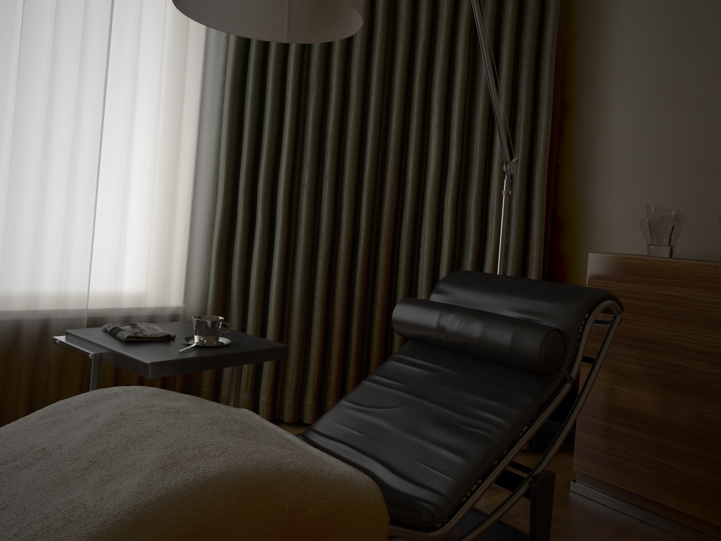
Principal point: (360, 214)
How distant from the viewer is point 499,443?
150 centimetres

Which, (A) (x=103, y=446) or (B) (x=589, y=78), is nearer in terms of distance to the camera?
(A) (x=103, y=446)

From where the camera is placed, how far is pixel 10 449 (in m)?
1.18

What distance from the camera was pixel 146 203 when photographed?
9.01 ft

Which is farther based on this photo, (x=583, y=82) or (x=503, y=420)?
(x=583, y=82)

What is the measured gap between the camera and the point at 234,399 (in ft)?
7.24

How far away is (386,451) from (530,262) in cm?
139

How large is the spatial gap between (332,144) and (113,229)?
3.37 feet

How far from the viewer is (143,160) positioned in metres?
2.76

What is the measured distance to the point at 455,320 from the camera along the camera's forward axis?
1.81m

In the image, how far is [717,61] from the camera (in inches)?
96.2

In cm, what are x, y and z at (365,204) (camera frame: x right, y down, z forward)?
(2, -4, 284)

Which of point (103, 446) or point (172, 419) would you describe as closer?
point (103, 446)

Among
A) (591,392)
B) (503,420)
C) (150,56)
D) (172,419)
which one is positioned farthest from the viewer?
(150,56)

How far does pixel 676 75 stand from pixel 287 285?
6.22ft

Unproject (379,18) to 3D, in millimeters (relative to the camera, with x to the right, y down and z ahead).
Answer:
(85, -893, 2837)

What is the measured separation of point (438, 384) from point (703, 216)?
4.54 ft

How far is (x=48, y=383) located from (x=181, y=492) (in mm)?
1853

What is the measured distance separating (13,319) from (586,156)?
2522 mm

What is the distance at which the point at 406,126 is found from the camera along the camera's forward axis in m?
2.93

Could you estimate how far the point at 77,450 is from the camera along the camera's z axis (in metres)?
1.13

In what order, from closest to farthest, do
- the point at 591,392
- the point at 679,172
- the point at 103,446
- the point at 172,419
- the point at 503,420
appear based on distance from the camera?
the point at 103,446
the point at 172,419
the point at 503,420
the point at 591,392
the point at 679,172

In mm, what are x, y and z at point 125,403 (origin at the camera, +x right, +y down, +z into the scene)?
(-498, 400, 1318)
